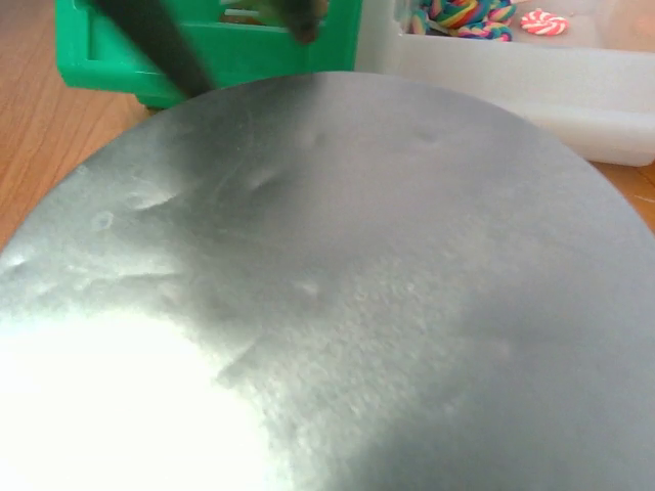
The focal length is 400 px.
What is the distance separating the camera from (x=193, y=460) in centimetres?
3.6

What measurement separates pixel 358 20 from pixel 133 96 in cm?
13.2

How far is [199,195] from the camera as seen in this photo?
56mm

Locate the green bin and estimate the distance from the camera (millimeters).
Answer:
(91, 56), 156 millimeters

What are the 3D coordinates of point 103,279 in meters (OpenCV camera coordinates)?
(-0.027, 0.004, 0.048)

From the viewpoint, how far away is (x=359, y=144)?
0.199 feet

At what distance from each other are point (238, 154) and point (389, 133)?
2.3 centimetres

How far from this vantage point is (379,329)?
0.042 metres

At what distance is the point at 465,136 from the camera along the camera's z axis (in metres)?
0.061

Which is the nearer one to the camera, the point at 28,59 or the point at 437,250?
the point at 437,250

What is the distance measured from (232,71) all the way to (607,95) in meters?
0.123

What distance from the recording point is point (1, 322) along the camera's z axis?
45mm

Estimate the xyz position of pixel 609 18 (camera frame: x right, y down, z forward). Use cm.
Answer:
(15.1, -12.1, 21.3)

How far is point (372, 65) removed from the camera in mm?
131

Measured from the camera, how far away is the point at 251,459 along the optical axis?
35 millimetres

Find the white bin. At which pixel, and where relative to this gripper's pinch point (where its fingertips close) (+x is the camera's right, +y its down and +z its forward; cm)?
[532, 82], offset (6.2, -8.4, 2.7)

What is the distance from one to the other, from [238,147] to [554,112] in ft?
0.345

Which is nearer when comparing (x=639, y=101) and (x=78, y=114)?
(x=639, y=101)

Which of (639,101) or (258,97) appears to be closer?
(258,97)
